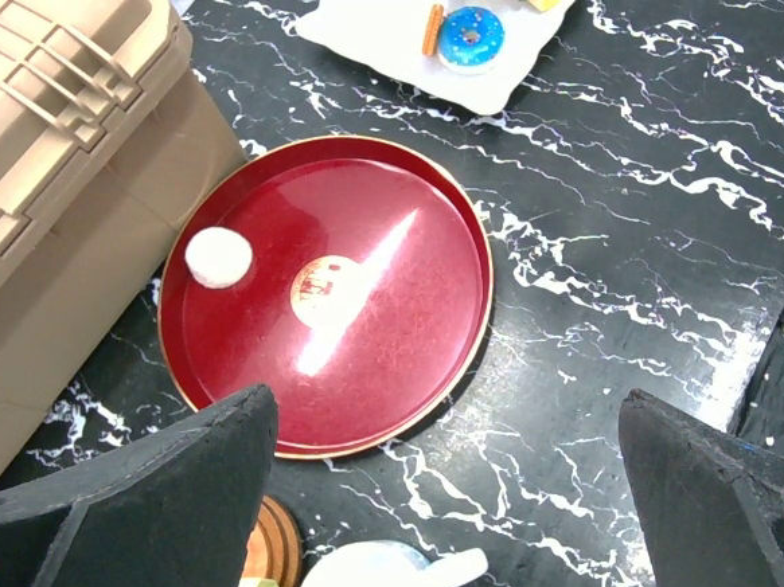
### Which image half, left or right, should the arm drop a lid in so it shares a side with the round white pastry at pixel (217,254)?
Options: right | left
left

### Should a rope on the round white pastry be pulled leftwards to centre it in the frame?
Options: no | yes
no

